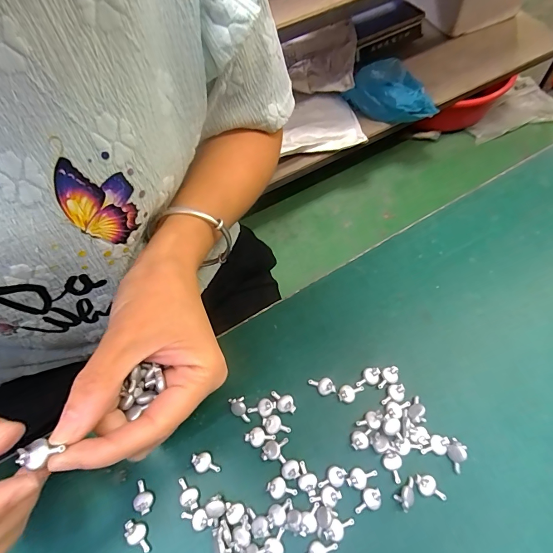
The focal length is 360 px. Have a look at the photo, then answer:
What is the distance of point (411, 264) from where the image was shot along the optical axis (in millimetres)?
282

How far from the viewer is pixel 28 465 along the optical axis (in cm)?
14.2

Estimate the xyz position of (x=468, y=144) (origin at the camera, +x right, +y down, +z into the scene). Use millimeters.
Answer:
(692, -474, 1307)

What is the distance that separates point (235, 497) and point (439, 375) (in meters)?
0.15

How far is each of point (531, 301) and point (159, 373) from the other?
0.26m

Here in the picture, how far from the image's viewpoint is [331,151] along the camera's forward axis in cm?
107.4

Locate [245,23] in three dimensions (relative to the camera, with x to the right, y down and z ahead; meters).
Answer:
(-0.017, -0.143, 0.206)

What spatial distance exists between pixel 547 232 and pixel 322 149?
0.87 m

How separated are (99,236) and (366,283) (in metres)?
0.18

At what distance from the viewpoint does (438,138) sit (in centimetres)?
133.2

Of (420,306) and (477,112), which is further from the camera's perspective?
(477,112)

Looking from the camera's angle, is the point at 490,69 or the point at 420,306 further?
the point at 490,69

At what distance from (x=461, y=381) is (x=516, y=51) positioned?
1.60 m

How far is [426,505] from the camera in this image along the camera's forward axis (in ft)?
0.68

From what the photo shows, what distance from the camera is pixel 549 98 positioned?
1.37 meters

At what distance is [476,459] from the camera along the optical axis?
0.708ft

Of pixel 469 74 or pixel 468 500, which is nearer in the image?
pixel 468 500

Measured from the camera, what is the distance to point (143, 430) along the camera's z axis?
0.16 m

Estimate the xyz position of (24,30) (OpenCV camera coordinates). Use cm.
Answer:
(-11.0, -10.8, 15.9)

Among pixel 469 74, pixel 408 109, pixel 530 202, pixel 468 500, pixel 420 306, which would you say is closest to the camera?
pixel 468 500

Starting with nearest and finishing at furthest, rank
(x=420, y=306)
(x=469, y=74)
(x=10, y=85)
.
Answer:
(x=10, y=85) → (x=420, y=306) → (x=469, y=74)

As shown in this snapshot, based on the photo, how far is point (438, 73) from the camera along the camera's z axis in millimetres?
1304

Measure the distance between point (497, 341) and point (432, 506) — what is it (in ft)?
0.39
